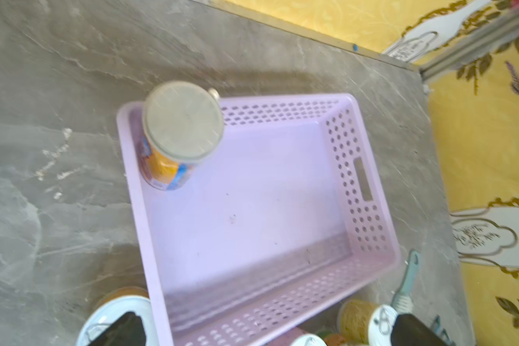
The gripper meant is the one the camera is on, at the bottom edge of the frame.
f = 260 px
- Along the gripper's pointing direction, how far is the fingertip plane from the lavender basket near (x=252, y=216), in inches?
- I'd say 10.2 in.
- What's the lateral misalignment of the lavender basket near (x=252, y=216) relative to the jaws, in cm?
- I'd say 1.6 cm to the left.
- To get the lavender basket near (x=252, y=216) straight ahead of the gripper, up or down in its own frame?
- The gripper should go down.
